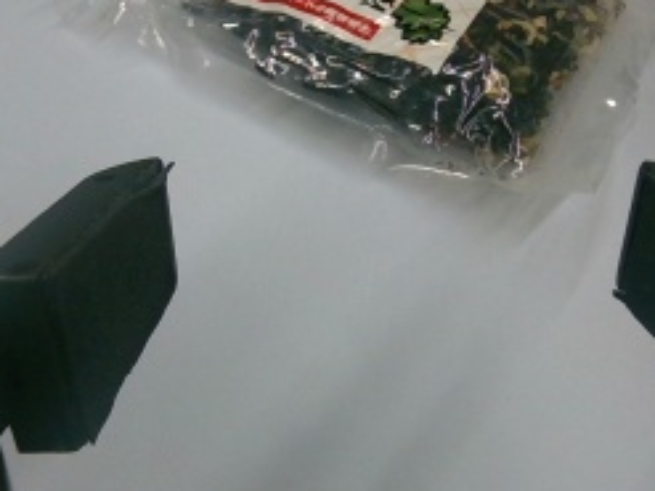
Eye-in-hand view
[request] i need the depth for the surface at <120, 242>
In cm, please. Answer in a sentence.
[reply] The camera is 8.1 cm from the surface at <120, 242>.
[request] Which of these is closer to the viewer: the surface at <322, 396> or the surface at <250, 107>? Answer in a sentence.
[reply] The surface at <322, 396> is nearer the lens.
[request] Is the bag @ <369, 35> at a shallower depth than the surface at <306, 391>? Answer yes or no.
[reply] no
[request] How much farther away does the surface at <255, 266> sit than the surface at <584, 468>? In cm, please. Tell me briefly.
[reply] 3.1 cm more distance.
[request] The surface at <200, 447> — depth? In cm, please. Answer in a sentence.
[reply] It's roughly 18.3 cm from the lens.
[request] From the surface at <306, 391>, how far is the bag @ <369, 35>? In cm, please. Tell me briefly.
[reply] About 15.4 cm, straight-line.
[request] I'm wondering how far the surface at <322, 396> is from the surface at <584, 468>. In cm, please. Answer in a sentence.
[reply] My estimate is 8.9 cm.
